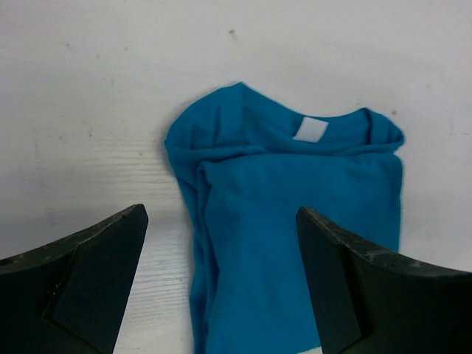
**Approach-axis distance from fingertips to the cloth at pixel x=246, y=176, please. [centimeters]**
About 5.5 cm.

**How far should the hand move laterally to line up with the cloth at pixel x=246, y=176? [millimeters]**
Right: 17 mm.

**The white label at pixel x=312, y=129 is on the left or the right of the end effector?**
Right.

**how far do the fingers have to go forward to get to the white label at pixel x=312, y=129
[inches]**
About 4.7 in.

